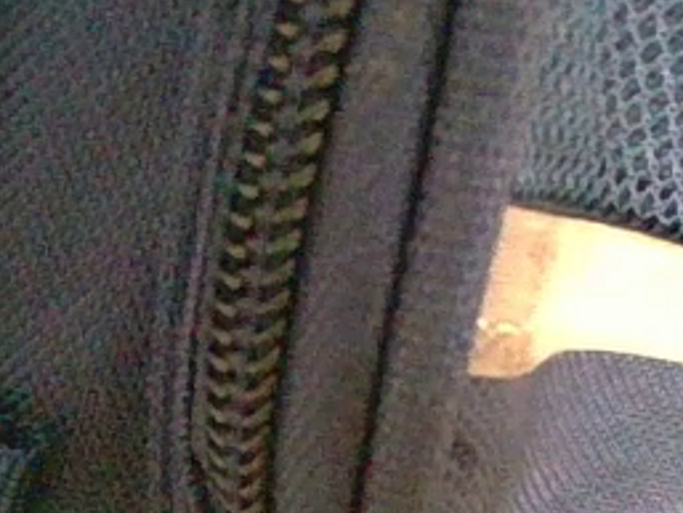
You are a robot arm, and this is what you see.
Estimate the camera's range to the spot at pixel (6, 237).
=> 8.5 centimeters.
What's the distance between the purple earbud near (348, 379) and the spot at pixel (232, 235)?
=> I don't see the purple earbud anywhere in the frame.
What's the depth to the closed zipper near (280, 267)?
=> 6.9 centimeters.
